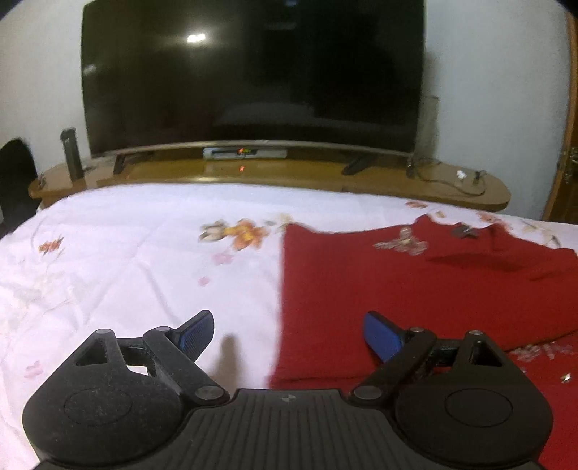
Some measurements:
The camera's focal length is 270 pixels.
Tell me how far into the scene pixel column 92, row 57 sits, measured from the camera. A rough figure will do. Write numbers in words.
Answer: Sixty-one centimetres.
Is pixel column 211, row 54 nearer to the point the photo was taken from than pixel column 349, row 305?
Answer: No.
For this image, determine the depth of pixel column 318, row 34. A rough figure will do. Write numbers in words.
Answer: Fifty-eight centimetres.
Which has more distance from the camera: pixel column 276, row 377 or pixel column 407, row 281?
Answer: Pixel column 407, row 281.
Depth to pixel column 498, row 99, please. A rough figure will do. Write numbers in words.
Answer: Seventy-seven centimetres.
